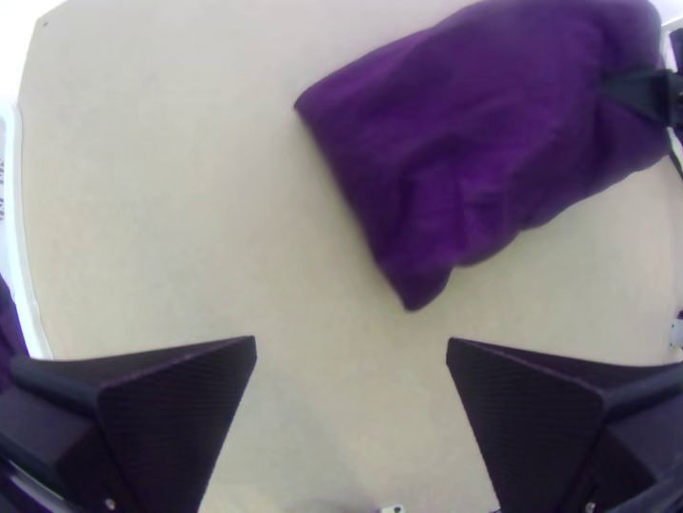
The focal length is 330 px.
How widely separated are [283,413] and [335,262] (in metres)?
0.135

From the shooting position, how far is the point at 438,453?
0.278 metres

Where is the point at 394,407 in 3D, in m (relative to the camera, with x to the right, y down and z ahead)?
(0.046, 0.134, 0.268)

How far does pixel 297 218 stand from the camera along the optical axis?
0.820 ft

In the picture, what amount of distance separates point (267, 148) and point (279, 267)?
0.094 meters

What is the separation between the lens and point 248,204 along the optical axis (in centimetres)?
24.3

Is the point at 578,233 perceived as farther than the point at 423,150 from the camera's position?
Yes

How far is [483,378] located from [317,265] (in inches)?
7.19

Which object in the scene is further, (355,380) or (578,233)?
(578,233)

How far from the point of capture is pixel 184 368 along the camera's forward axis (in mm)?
66

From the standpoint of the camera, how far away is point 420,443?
0.274 m

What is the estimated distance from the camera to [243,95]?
9.42 inches

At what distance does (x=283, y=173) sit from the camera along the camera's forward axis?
247mm

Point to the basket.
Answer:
[15, 190]

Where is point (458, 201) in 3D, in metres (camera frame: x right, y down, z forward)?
(0.093, -0.044, 0.246)

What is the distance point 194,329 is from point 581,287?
0.404m

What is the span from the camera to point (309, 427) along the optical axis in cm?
25.5
